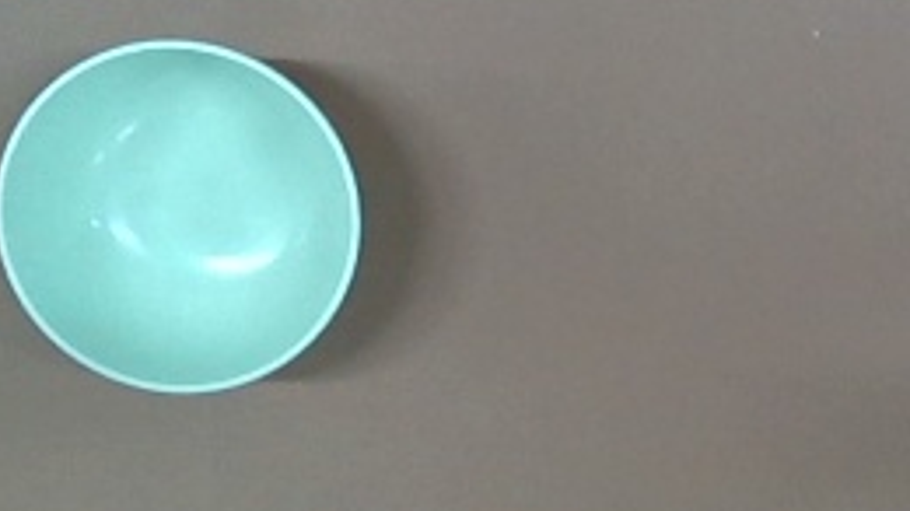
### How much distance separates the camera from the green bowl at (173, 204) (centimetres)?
~56 centimetres

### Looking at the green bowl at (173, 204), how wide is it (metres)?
~0.14 metres

